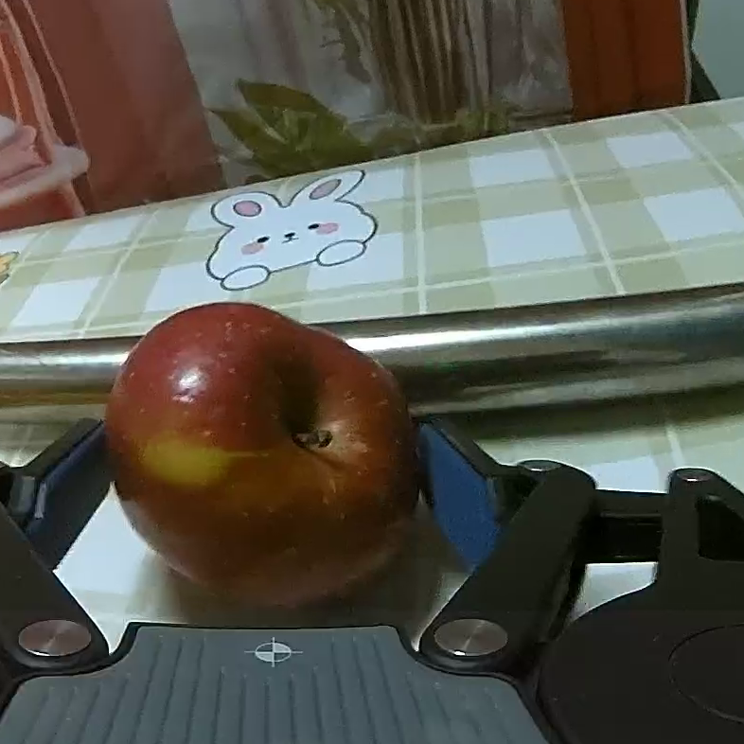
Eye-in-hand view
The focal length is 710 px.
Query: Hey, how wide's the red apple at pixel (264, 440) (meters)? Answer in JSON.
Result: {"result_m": 0.058}
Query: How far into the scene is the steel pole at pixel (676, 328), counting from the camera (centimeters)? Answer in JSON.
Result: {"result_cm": 15.4}
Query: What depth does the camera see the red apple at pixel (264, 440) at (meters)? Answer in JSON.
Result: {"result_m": 0.115}
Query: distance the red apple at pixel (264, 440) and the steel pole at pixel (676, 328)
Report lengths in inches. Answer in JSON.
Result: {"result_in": 4.3}
